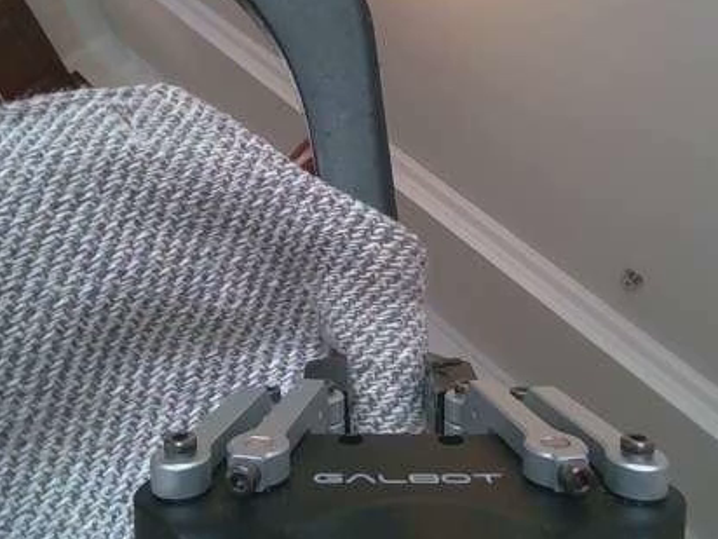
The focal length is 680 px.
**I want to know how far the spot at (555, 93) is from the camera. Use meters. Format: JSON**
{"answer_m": 2.19}

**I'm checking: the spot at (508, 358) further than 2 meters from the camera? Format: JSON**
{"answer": true}

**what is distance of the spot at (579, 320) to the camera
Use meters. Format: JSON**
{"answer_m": 2.82}

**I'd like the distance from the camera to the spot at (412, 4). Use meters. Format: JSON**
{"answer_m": 2.41}

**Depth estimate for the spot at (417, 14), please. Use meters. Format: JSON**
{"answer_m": 2.44}

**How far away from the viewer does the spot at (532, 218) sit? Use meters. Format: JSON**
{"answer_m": 2.78}

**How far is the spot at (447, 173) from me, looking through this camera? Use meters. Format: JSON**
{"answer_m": 3.03}

